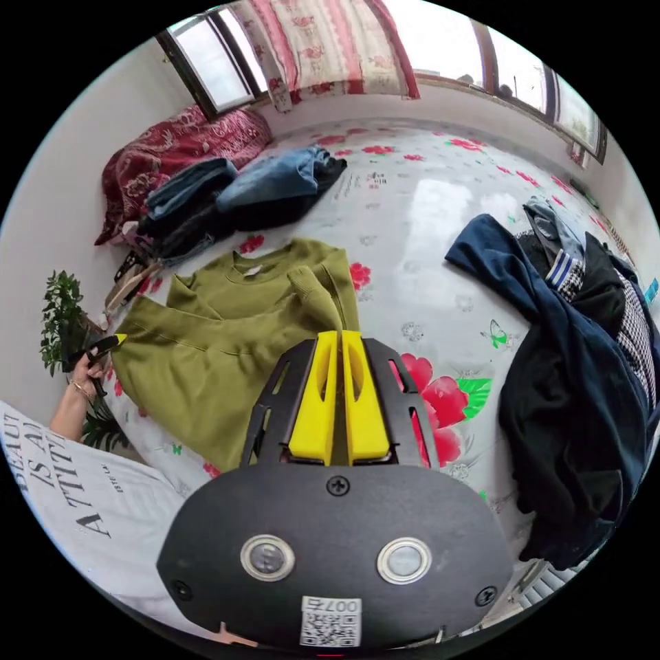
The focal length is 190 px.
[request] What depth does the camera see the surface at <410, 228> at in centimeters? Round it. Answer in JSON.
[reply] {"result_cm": 42}
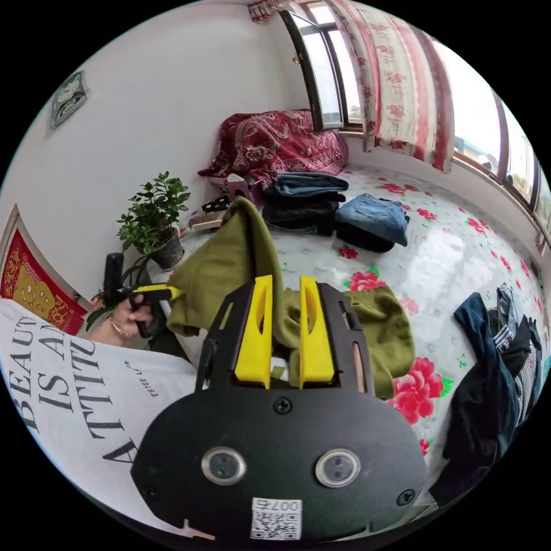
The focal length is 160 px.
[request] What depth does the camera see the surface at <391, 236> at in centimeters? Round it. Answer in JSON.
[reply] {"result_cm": 54}
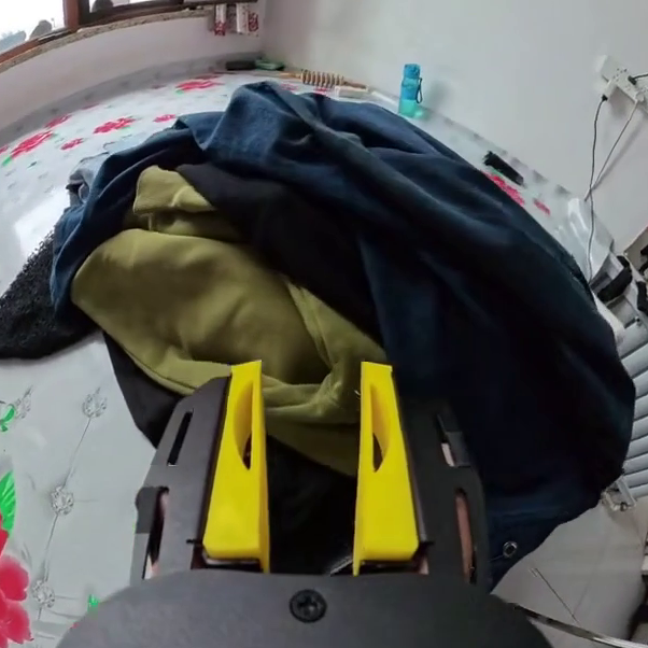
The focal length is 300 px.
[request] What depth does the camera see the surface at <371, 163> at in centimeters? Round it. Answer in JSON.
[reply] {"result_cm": 23}
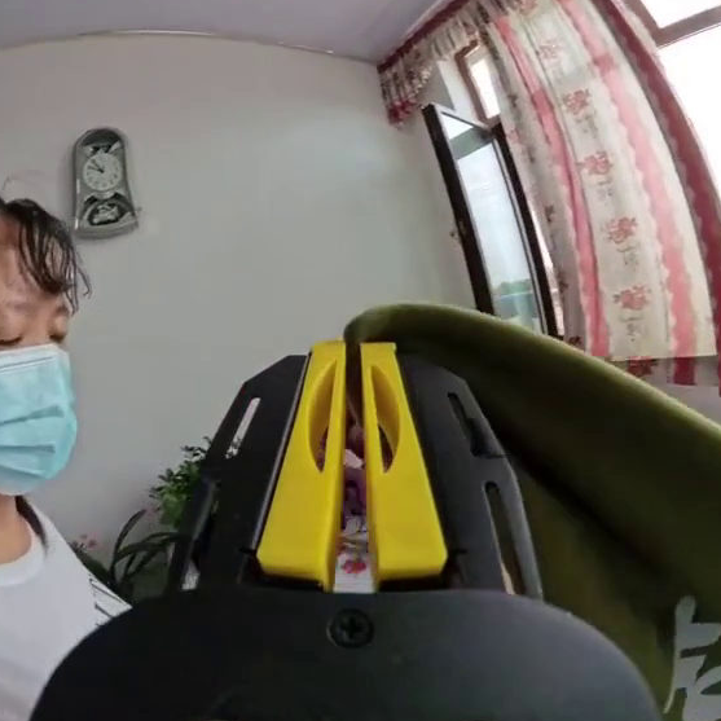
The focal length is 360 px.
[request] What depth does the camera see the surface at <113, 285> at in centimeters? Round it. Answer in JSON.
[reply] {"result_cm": 152}
